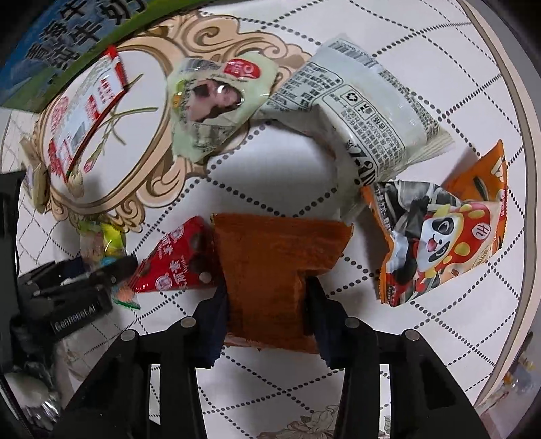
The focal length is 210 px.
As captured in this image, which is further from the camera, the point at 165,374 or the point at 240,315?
the point at 240,315

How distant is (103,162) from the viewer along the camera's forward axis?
11.8 centimetres

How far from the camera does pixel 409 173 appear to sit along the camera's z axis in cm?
9.4

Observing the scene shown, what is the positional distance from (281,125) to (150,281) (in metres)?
0.133

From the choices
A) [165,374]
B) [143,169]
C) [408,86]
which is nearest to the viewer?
[165,374]

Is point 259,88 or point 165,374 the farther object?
point 259,88

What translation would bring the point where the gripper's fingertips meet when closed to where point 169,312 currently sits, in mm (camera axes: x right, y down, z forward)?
(-86, 34, 23)

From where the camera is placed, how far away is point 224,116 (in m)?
0.103

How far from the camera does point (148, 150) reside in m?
0.112

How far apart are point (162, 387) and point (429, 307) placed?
15.3cm

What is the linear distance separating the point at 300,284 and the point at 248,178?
6.3 cm

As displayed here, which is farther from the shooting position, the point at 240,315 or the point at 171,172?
the point at 171,172

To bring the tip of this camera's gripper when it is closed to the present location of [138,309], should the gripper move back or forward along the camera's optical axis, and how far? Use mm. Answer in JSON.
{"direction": "forward", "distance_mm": 33}

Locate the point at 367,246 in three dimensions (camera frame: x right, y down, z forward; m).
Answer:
(0.056, 0.010, 0.111)

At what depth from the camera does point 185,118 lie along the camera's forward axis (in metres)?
0.104

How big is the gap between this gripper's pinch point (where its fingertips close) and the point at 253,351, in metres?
0.056

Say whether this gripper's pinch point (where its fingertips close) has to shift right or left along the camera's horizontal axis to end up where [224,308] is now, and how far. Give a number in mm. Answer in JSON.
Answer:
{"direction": "left", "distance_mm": 22}

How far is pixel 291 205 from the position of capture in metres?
0.114

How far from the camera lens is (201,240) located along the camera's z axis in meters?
0.122

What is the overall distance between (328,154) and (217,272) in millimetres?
95

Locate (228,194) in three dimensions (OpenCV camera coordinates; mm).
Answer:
(-24, -20, 118)

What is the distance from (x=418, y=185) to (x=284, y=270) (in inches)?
3.34

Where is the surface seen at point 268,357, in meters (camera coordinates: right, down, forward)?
(-0.001, 0.094, 0.132)

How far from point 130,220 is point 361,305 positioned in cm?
17.3

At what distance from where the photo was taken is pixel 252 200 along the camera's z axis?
0.384ft

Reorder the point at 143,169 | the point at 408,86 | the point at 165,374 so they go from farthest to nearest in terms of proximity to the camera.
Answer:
the point at 143,169 > the point at 408,86 > the point at 165,374

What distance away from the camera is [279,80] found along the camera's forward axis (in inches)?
3.76
